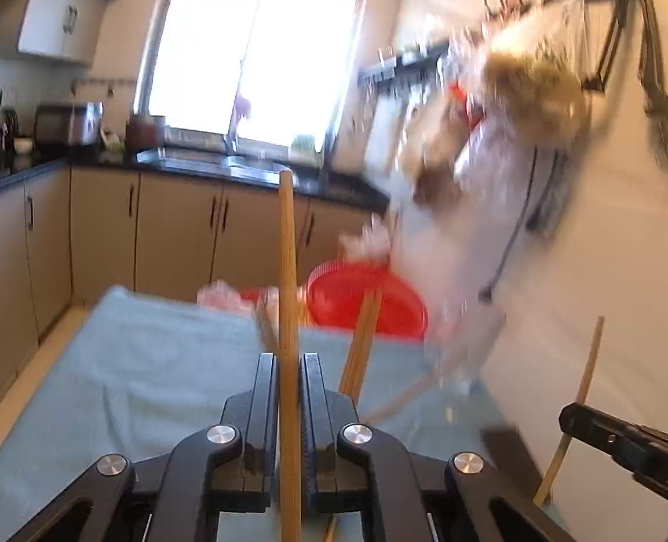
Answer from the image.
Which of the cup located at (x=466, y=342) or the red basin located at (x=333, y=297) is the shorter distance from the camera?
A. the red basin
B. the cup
B

